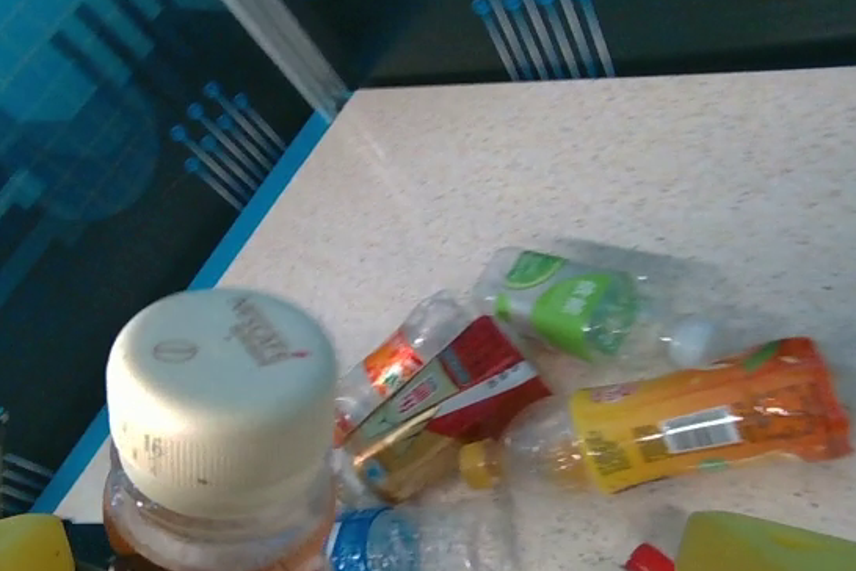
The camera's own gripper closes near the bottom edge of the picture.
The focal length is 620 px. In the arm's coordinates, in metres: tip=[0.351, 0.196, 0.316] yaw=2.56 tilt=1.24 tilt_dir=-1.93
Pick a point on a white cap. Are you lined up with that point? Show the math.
White cap: pixel (223, 388)
Where the gripper would land, going straight down: below the picture
Gap right in the picture: about -0.004 m
Gap up in the picture: about 0.011 m
Picture right, in the arm's axes = (cos(yaw), sin(yaw)) = (cos(2.56), sin(2.56)) = (-0.836, 0.549)
Picture up, in the arm's axes = (-sin(yaw), cos(yaw)) = (-0.549, -0.836)
Move = gap right * picture right + gap up * picture up = -0.004 * (-0.836, 0.549) + 0.011 * (-0.549, -0.836) = (-0.003, -0.011) m
New position = tip + move = (0.351, 0.196) + (-0.003, -0.011) = (0.348, 0.185) m
Length of the move = sqrt((-0.003)^2 + (-0.011)^2) = 0.011 m
Lined up (within 0.02 m)? 0.011 < 0.02, so yes
